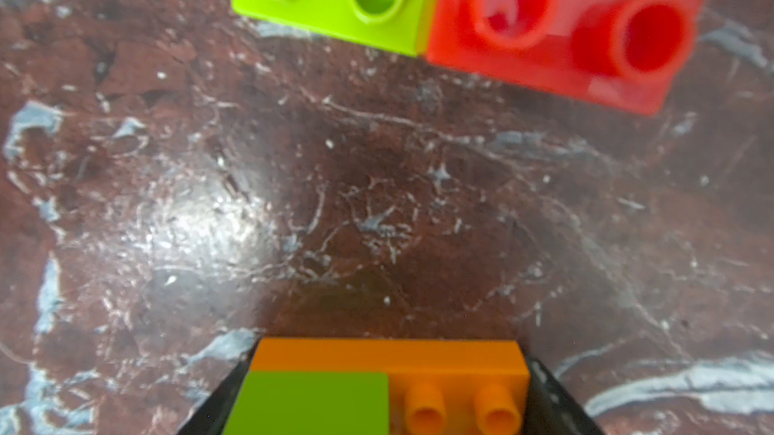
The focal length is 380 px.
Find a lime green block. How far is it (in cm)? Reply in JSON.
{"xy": [303, 416], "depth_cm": 7.4}
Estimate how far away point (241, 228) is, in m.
0.086
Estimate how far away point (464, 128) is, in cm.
8.0
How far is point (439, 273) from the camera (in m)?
0.089
